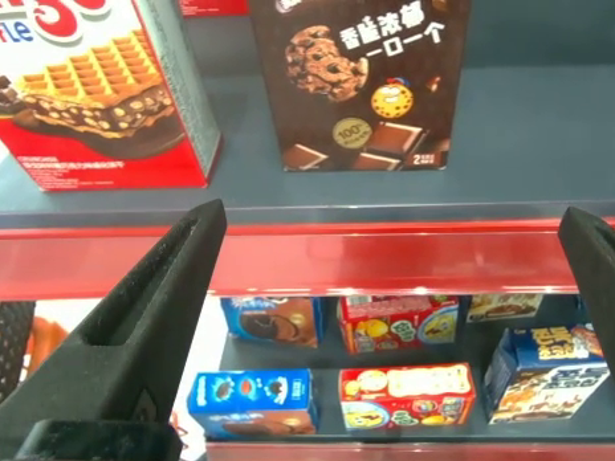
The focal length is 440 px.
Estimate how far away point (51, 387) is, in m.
0.070
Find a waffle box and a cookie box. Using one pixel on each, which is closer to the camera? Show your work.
Waffle box: at (70, 70), depth ≈ 18.3 cm
Cookie box: at (406, 396), depth ≈ 48.1 cm
Depths: 18.3 < 48.1
Closer: waffle box
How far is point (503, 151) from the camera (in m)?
0.242
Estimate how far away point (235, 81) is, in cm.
29.6
